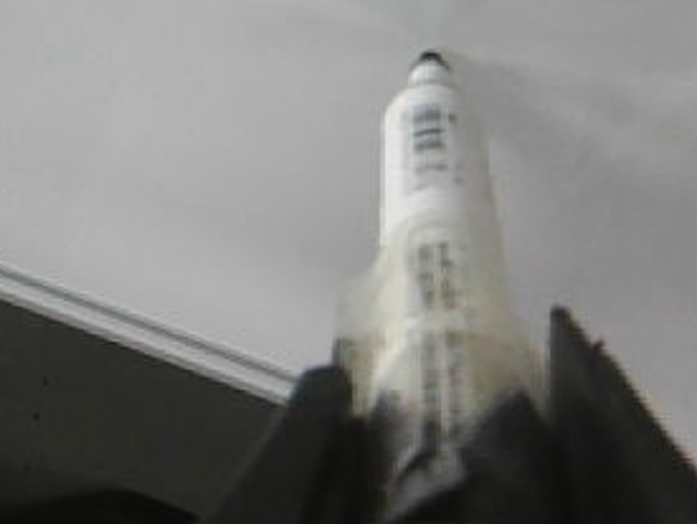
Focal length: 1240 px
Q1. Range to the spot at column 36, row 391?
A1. Approximately 1042 mm

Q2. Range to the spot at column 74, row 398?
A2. Approximately 1032 mm

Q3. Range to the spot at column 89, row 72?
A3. Approximately 317 mm

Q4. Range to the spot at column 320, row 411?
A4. Approximately 101 mm

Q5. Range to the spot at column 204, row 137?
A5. Approximately 314 mm

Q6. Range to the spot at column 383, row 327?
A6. Approximately 122 mm

